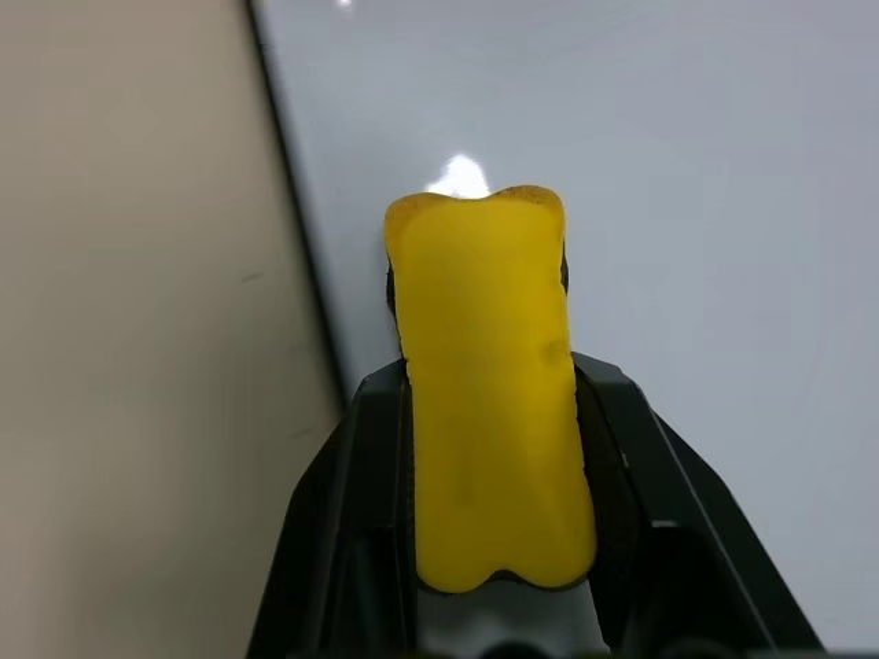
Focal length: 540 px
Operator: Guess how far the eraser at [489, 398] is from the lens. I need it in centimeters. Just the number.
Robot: 8.1
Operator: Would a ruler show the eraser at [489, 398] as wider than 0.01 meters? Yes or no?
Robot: yes
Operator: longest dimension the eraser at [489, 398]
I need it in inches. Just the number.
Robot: 2.3
